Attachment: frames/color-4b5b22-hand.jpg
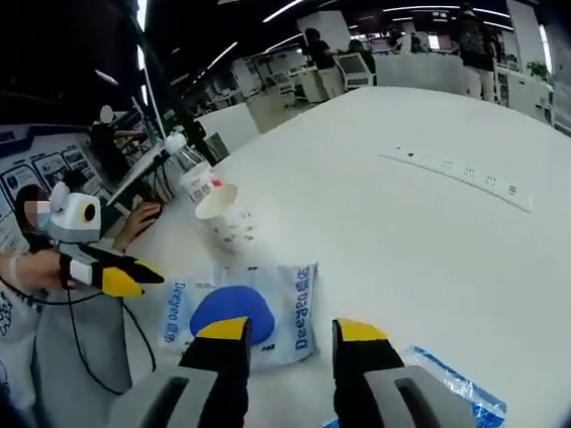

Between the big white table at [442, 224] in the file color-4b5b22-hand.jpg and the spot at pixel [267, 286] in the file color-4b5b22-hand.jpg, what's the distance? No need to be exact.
22 cm
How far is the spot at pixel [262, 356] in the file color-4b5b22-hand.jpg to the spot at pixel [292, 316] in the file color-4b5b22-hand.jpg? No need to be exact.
5 cm
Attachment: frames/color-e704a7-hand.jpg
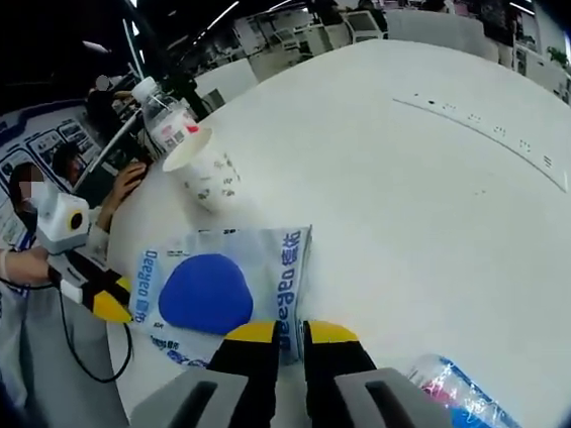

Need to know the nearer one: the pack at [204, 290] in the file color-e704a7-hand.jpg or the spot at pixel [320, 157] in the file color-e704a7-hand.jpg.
the pack at [204, 290] in the file color-e704a7-hand.jpg
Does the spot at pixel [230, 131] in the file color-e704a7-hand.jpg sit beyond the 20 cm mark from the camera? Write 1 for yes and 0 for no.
1
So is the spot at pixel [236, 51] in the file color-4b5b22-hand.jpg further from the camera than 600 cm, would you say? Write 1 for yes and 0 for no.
0
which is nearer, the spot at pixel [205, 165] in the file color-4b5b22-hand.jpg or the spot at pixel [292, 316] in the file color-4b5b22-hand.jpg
the spot at pixel [292, 316] in the file color-4b5b22-hand.jpg
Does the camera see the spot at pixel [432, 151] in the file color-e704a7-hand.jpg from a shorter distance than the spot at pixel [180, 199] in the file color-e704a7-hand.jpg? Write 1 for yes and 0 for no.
1
